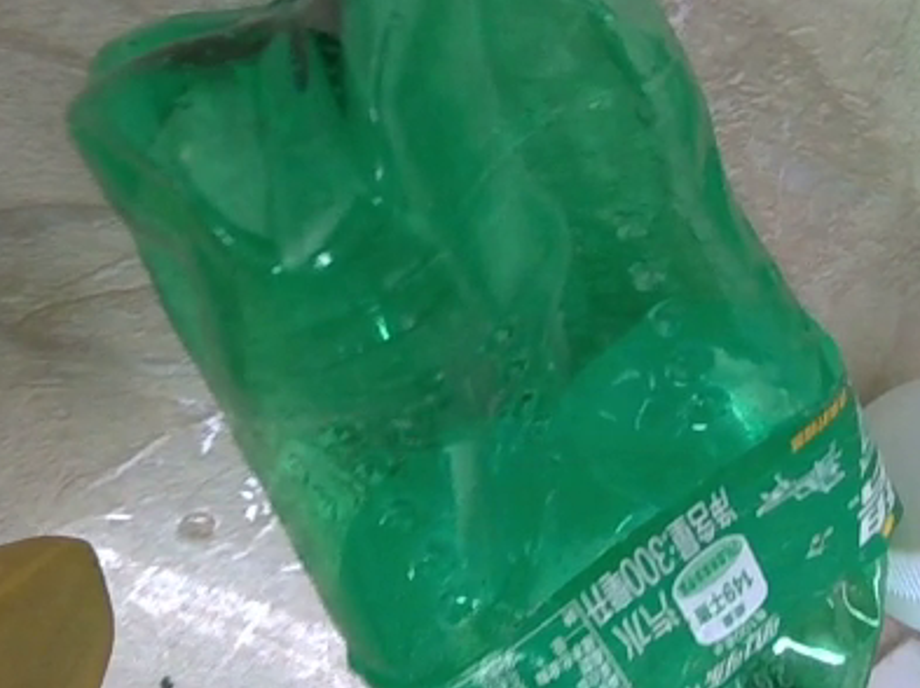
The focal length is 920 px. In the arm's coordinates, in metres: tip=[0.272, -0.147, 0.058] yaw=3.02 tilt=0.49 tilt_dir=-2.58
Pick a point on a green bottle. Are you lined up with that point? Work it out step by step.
Green bottle: pixel (544, 420)
Spot straight below the gripper: (536, 553)
Gap right in the picture: about 0.000 m
Gap up in the picture: about 0.016 m
Picture right, in the arm's axes = (cos(yaw), sin(yaw)) = (cos(3.02), sin(3.02)) = (-0.993, 0.121)
Picture up, in the arm's axes = (-sin(yaw), cos(yaw)) = (-0.121, -0.993)
Move = gap right * picture right + gap up * picture up = 0.000 * (-0.993, 0.121) + 0.016 * (-0.121, -0.993) = (-0.002, -0.016) m
Goal = tip + move = (0.272, -0.147) + (-0.002, -0.016) = (0.270, -0.163) m
Length of the move = sqrt((-0.002)^2 + (-0.016)^2) = 0.016 m
Lined up (within 0.02 m)? 0.016 < 0.02, so yes
